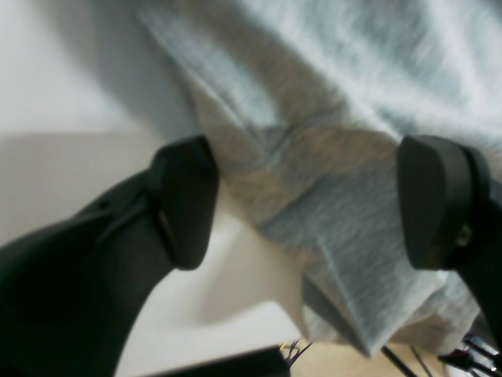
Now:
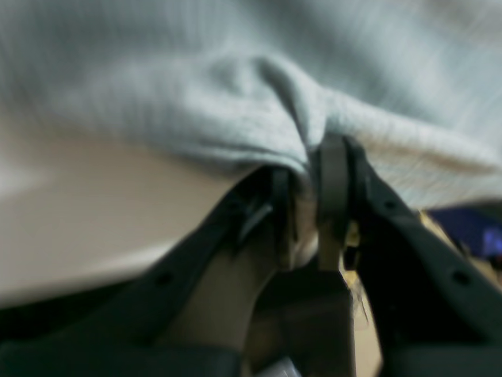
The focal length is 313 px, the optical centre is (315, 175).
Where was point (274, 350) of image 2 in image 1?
out of view
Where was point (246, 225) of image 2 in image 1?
on the gripper
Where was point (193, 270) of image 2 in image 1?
on the gripper
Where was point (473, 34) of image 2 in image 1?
hidden
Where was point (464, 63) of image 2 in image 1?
hidden
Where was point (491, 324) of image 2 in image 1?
on the gripper
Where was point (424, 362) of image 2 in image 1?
on the gripper
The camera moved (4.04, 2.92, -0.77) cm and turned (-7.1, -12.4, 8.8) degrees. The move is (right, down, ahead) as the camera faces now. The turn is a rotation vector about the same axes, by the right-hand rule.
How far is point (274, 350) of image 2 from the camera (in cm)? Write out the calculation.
Same point in image 1: out of view, so can't triangulate
Depth ≈ 51.7 cm
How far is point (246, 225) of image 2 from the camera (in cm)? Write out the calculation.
Same point in image 1: it moves with the camera, so can't triangulate
Depth ≈ 8.1 cm
